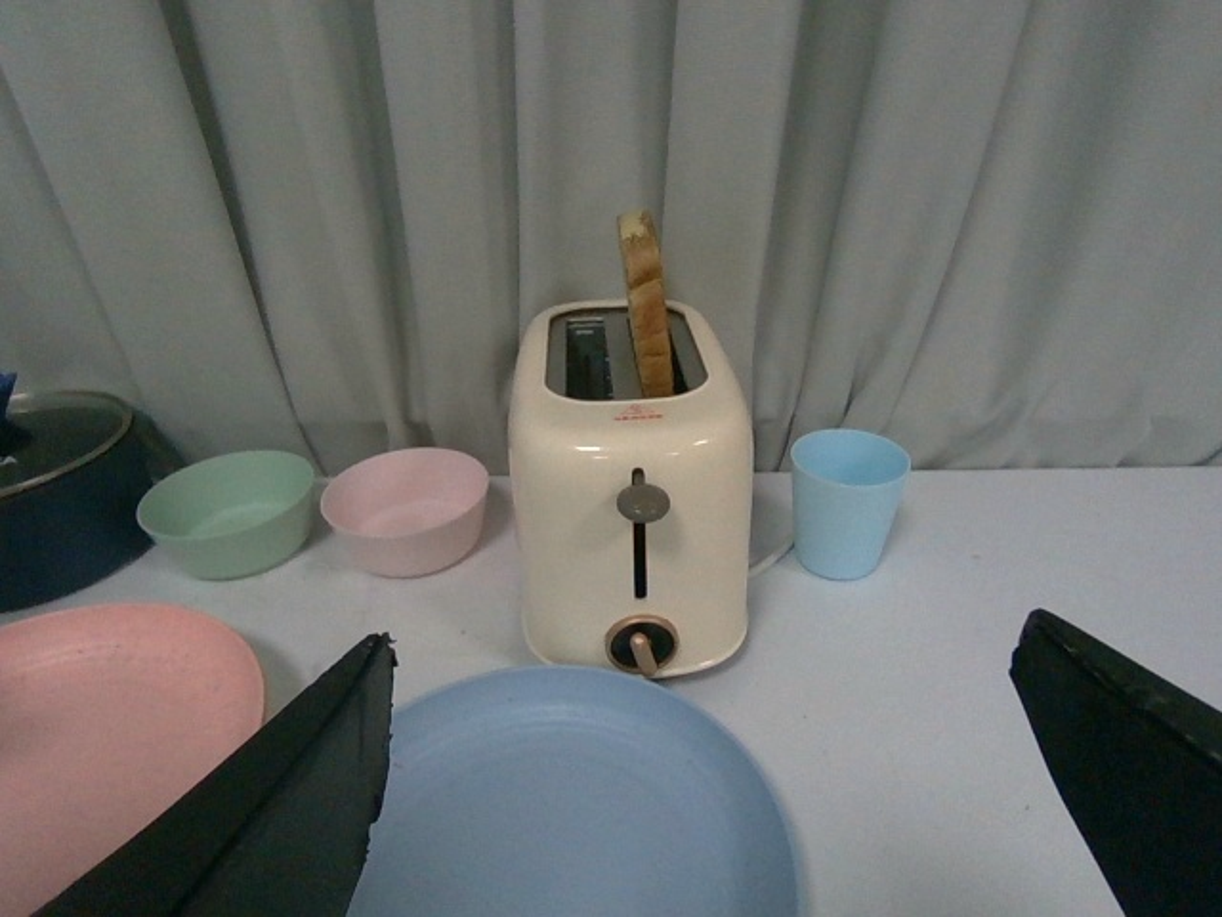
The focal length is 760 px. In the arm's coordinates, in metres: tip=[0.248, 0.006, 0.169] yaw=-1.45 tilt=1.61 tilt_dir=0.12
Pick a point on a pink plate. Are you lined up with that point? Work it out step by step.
Pink plate: at (125, 698)
Going straight down, the gripper lands: below the picture
Error right in the picture ≈ -0.293 m
Error up in the picture ≈ 0.240 m
Picture right, in the arm's axes = (cos(yaw), sin(yaw)) = (cos(-1.45), sin(-1.45)) = (0.121, -0.993)
Picture up, in the arm's axes = (-sin(yaw), cos(yaw)) = (0.993, 0.121)
Move = error right × picture right + error up × picture up = -0.293 × (0.121, -0.993) + 0.240 × (0.993, 0.121) = (0.203, 0.320) m
Goal = tip + move = (0.248, 0.006) + (0.203, 0.320) = (0.451, 0.326) m
Distance to move = √(0.203² + 0.320²) = 0.379 m
Lined up (within 0.02 m)? 0.379 ≥ 0.02, so no
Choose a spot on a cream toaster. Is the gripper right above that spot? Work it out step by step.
Cream toaster: at (631, 482)
Going straight down, the gripper lands: below the picture
Error right in the picture ≈ -0.002 m
Error up in the picture ≈ 0.240 m
Picture right, in the arm's axes = (cos(yaw), sin(yaw)) = (cos(-1.45), sin(-1.45)) = (0.121, -0.993)
Picture up, in the arm's axes = (-sin(yaw), cos(yaw)) = (0.993, 0.121)
Move = error right × picture right + error up × picture up = -0.002 × (0.121, -0.993) + 0.240 × (0.993, 0.121) = (0.238, 0.031) m
Goal = tip + move = (0.248, 0.006) + (0.238, 0.031) = (0.486, 0.037) m
Distance to move = √(0.238² + 0.031²) = 0.240 m
Lined up (within 0.02 m)? 0.240 ≥ 0.02, so no
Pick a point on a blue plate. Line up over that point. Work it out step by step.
Blue plate: at (566, 791)
Going straight down, the gripper lands: below the picture
Error right in the picture ≈ -0.038 m
Error up in the picture ≈ 0.176 m
Picture right, in the arm's axes = (cos(yaw), sin(yaw)) = (cos(-1.45), sin(-1.45)) = (0.121, -0.993)
Picture up, in the arm's axes = (-sin(yaw), cos(yaw)) = (0.993, 0.121)
Move = error right × picture right + error up × picture up = -0.038 × (0.121, -0.993) + 0.176 × (0.993, 0.121) = (0.170, 0.059) m
Goal = tip + move = (0.248, 0.006) + (0.170, 0.059) = (0.418, 0.065) m
Distance to move = √(0.170² + 0.059²) = 0.180 m
Lined up before the move (within 0.02 m)? 0.180 ≥ 0.02, so no
